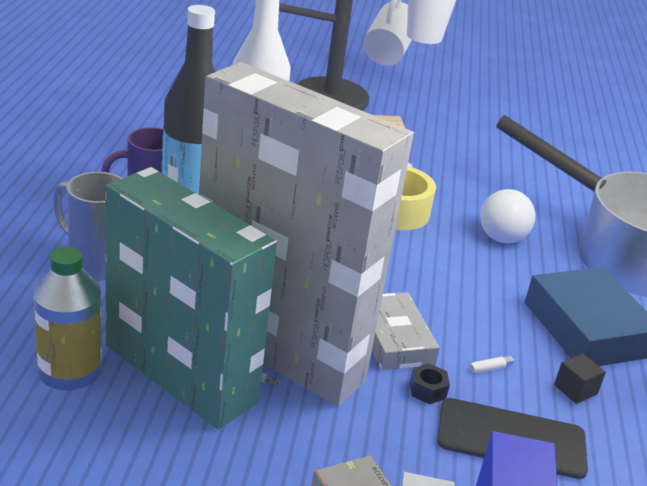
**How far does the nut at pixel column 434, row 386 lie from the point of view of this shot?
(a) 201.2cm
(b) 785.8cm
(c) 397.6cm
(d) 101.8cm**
d

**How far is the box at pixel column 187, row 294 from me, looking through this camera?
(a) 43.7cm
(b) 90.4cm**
b

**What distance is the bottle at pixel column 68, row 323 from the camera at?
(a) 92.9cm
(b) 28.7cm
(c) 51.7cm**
a

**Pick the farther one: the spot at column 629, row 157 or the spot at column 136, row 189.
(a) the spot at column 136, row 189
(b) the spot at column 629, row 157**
b

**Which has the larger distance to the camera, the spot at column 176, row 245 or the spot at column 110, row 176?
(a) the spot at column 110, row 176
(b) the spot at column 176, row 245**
a

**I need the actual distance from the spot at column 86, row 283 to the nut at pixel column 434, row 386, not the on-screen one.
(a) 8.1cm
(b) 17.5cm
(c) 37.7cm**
c

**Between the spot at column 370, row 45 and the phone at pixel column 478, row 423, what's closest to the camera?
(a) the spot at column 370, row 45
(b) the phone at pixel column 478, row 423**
b

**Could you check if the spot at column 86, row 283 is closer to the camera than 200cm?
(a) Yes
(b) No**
a

